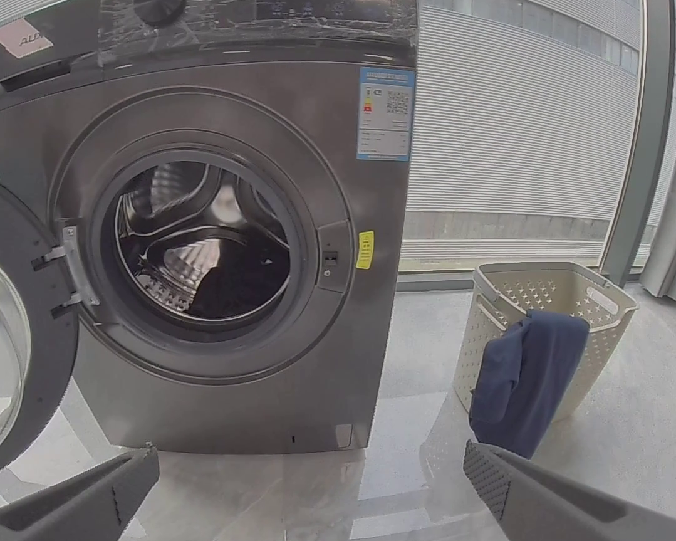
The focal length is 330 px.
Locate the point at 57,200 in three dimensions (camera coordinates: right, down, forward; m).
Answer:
(-0.388, -0.105, 0.354)

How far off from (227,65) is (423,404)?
82.7cm

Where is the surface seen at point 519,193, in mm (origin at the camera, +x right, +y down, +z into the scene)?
(802, -343, 1340)

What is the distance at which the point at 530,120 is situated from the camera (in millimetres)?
1205

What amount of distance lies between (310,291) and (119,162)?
315mm

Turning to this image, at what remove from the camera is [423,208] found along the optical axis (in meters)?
1.297

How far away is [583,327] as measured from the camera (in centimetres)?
52.3

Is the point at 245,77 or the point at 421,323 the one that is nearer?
the point at 245,77

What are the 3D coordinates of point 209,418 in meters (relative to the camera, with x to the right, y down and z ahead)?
(-0.241, 0.281, 0.552)

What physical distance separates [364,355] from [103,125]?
50.6 centimetres

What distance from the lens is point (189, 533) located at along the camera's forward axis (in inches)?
17.78

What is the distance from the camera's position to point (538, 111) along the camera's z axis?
119.1 cm

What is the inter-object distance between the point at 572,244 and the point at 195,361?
1.812 meters

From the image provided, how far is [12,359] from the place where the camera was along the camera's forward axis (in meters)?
0.249

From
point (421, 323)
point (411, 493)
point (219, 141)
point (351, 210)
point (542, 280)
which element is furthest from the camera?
point (421, 323)

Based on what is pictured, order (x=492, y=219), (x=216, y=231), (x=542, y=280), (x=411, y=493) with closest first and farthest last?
1. (x=411, y=493)
2. (x=216, y=231)
3. (x=542, y=280)
4. (x=492, y=219)

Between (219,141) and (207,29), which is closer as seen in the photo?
(207,29)

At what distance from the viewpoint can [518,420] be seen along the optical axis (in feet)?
1.845

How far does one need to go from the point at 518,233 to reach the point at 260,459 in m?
1.413

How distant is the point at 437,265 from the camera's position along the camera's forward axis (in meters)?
1.424

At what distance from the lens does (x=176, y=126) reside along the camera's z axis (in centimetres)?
34.9

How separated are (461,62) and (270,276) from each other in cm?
106.6

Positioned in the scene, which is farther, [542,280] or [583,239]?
[583,239]
